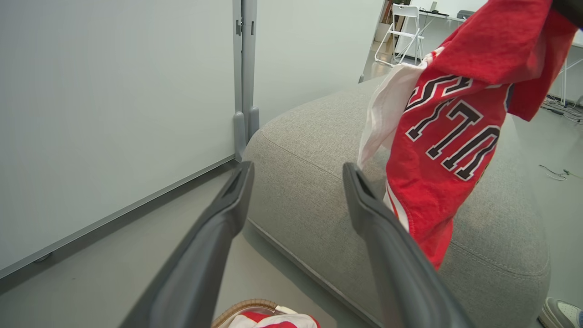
Depth of the spot at pixel x=294, y=96 from the viewer? Report lengths in cm. A rough figure will do.
96 cm from the camera.

Report the depth difference of the spot at pixel x=196, y=134 with respect to the spot at pixel x=385, y=225. Report lengths in cm. A rough figure will do.
57 cm farther.

Is the spot at pixel x=175, y=147 less than 100 cm away from where the picture was taken?
yes

Say which is nearer to the lens: the spot at pixel x=399, y=111 or the spot at pixel x=355, y=70.
Should be the spot at pixel x=399, y=111.

Depth estimate for the spot at pixel x=70, y=35, please. Report lengths in cm. A rough figure will do.
About 35 cm from the camera.

